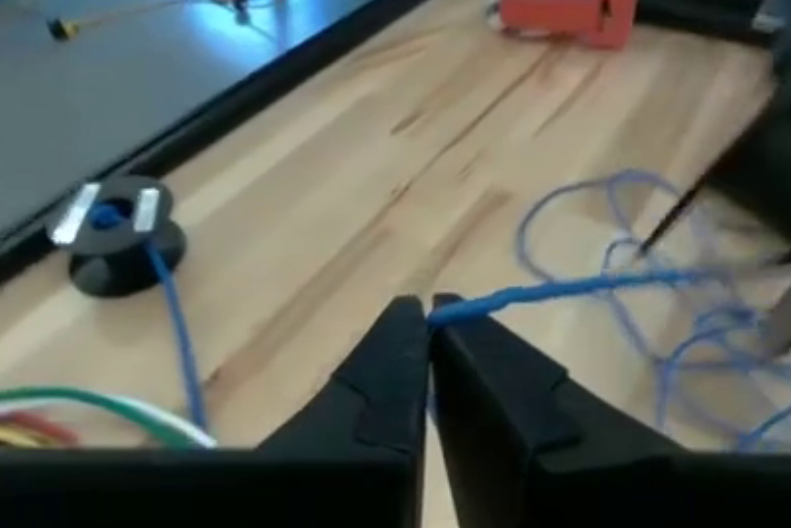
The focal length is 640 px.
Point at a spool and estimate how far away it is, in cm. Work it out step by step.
Location: (110, 222)
Edges: (70, 251), (171, 219)
Size in pixels = √((171 - 70)² + (251 - 219)²) = 106 px
Physical size ≈ 5.3 cm
Depth = focal length · physical size / size in pixels = 640 · 5.3 / 106 = 32.0 cm
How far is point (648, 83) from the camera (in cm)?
49.3
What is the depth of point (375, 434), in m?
0.061
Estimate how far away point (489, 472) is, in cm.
6.8
